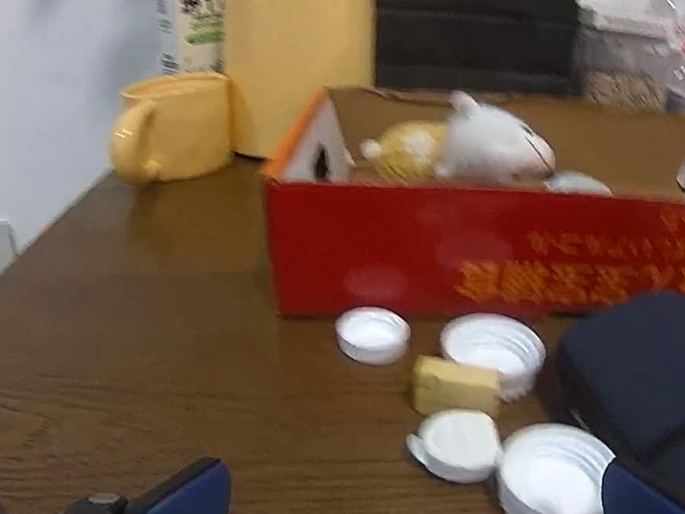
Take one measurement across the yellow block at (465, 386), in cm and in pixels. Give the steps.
True size ≈ 3.2 cm
Endpoints: (410, 386), (497, 386)
Size in the image = 497 − 410 = 87 px
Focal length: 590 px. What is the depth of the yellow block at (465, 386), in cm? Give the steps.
Distance = focal length × true size / size in the image = 590 × 3.2 / 87 = 21.7 cm
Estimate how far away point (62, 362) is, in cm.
24.3
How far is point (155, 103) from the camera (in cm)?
40.9
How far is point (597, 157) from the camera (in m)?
0.463
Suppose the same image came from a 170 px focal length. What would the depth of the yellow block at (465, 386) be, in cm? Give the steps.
Distance = focal length × true size / size in the image = 170 × 3.2 / 87 = 6.3 cm
